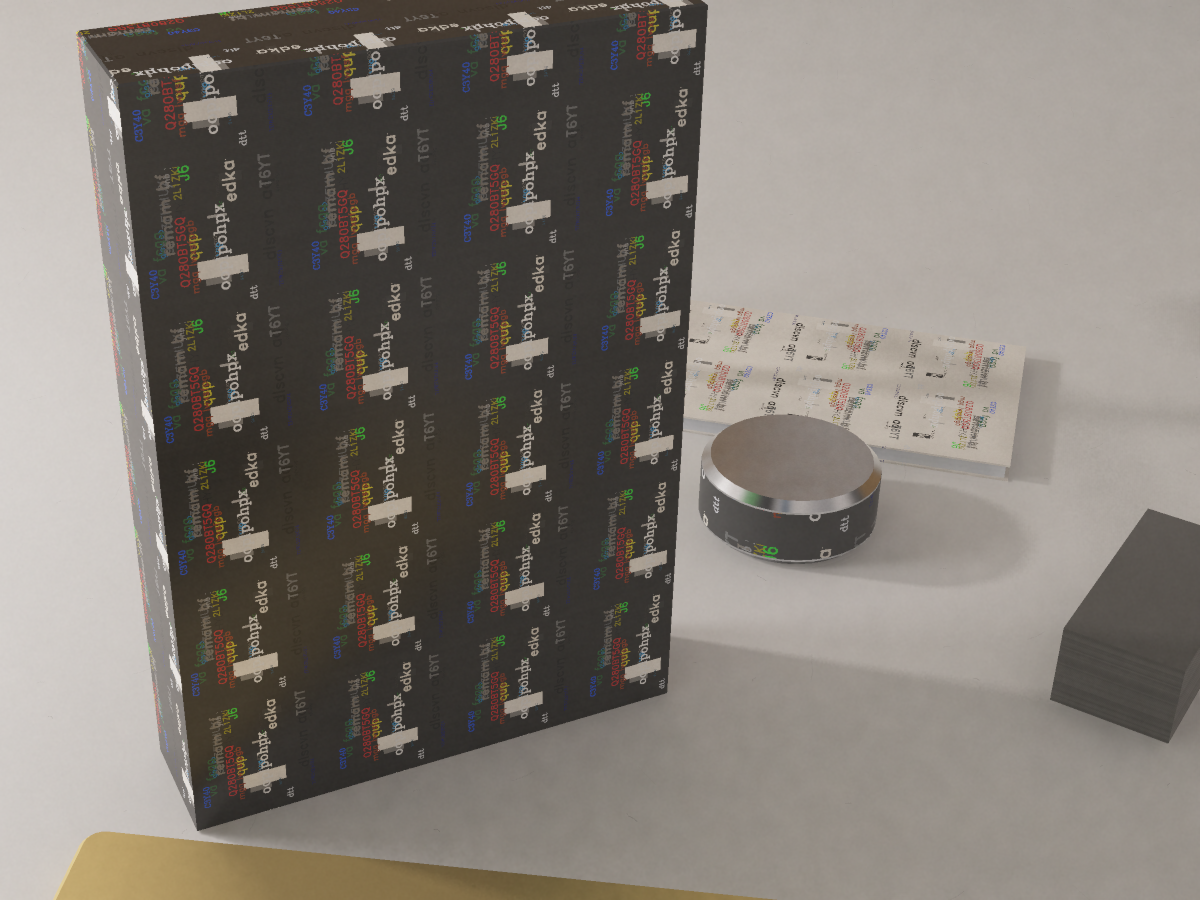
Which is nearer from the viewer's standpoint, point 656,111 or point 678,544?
point 656,111

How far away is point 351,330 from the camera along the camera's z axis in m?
0.661

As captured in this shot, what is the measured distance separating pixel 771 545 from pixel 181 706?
11.77 inches

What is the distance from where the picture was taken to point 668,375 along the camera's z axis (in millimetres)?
733

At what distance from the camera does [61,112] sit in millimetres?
1338

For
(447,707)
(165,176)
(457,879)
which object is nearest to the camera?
(165,176)

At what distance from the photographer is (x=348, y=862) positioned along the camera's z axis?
2.335 ft

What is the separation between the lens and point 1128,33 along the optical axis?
5.043 feet

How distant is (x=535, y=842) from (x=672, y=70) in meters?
0.293

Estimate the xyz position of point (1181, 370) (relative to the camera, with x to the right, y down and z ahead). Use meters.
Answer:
(0.320, -0.044, 1.071)

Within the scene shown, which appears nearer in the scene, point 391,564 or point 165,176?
point 165,176

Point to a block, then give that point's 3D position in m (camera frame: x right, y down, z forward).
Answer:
(1138, 633), at (0.222, 0.076, 0.801)

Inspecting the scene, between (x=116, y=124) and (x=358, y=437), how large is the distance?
0.145 m

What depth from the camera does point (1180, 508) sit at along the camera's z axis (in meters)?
0.952

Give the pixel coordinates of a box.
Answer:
(396, 371)

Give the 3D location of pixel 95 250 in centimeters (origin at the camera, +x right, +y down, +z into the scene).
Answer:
(-30.0, -11.9, 115.9)

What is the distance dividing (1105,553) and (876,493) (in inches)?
4.48

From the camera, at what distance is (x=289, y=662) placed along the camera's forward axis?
2.360 feet

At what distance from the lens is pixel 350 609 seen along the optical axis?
2.362 ft
